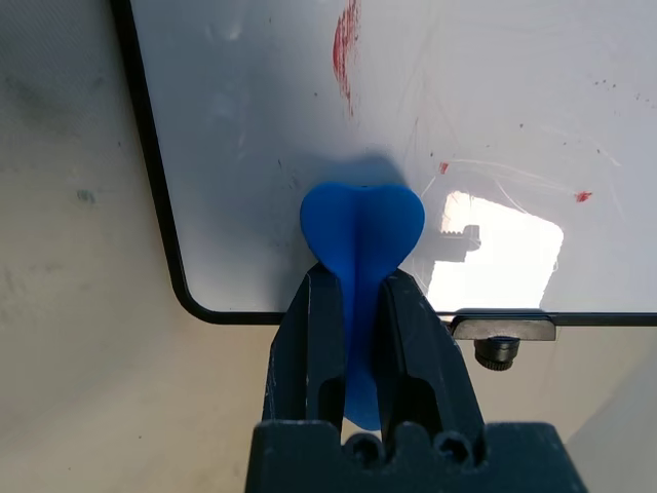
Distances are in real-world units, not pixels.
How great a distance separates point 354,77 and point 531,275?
9.0 cm

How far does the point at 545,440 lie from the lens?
2.44 inches

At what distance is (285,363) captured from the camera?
0.267 feet

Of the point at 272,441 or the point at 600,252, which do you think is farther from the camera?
the point at 600,252

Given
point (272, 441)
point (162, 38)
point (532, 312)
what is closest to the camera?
point (272, 441)

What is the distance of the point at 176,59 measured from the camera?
104mm

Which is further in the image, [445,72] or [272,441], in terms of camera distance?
[445,72]

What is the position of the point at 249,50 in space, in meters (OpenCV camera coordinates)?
(-0.019, -0.050, 0.103)

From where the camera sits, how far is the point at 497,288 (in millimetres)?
141

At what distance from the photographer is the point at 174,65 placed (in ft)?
0.34

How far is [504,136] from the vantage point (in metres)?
0.12

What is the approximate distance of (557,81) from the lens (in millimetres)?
110

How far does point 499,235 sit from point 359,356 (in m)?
0.06

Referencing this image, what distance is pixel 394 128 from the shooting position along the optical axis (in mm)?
114

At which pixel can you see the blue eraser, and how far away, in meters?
(361, 232), 0.108 meters

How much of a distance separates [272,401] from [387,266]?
0.05m

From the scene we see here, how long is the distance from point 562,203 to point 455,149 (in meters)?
0.04

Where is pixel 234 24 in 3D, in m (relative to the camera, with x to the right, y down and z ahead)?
(-0.022, -0.055, 0.100)
